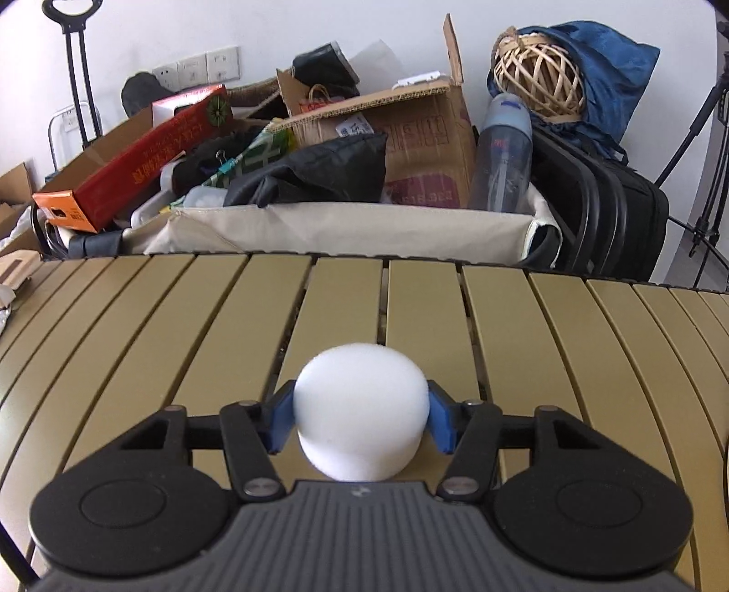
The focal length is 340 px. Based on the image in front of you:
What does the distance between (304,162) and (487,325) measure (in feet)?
0.704

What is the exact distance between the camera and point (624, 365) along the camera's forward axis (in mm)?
180

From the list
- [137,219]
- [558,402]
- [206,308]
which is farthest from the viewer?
[137,219]

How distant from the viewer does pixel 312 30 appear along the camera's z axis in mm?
577

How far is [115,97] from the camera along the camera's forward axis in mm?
637

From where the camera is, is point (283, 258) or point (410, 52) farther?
point (410, 52)

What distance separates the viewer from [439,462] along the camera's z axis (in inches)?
5.77

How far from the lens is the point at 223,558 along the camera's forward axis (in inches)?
1.53

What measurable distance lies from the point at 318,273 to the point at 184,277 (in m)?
0.122

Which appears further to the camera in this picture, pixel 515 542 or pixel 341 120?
pixel 341 120

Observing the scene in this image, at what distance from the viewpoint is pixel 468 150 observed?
37.3cm

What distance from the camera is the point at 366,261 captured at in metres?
0.279

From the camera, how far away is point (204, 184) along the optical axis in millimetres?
364

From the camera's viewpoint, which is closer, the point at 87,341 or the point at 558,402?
the point at 558,402

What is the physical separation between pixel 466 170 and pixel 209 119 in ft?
1.379

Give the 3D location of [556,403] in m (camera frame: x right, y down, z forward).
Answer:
(0.110, 0.057, 0.166)

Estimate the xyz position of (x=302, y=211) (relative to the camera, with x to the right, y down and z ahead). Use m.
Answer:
(-0.056, -0.086, 0.307)

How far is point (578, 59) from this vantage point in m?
0.411

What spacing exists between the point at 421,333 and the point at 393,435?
104 millimetres

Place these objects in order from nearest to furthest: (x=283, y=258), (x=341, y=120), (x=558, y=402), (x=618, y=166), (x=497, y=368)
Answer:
1. (x=558, y=402)
2. (x=497, y=368)
3. (x=283, y=258)
4. (x=341, y=120)
5. (x=618, y=166)

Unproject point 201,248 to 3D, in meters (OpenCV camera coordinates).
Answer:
(-0.163, -0.056, 0.315)

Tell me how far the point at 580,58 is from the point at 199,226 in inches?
27.18

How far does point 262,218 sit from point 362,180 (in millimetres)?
102
